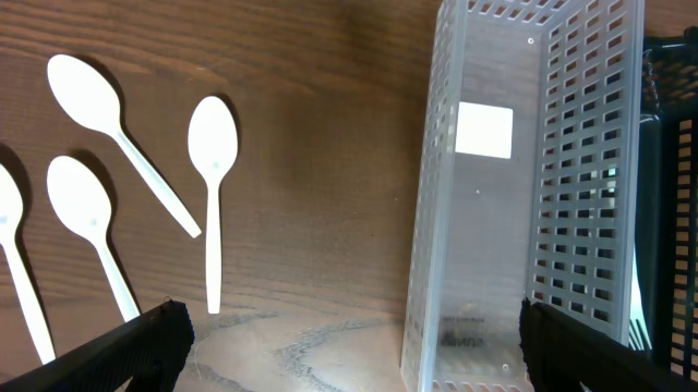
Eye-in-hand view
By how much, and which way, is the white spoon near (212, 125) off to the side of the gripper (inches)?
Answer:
Roughly 4.4 in left.
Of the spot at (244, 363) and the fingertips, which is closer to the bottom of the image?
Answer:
The spot at (244, 363) is closer to the bottom edge than the fingertips.
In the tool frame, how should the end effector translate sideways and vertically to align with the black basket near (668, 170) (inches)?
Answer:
Go 11.0 in right and 1.7 in down.
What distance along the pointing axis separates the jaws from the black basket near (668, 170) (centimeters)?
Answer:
Approx. 21.7 cm.
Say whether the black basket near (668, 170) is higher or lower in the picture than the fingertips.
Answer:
In the picture, the black basket near (668, 170) appears higher than the fingertips.
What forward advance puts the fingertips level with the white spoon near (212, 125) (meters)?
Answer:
That'd be 0.209 m.
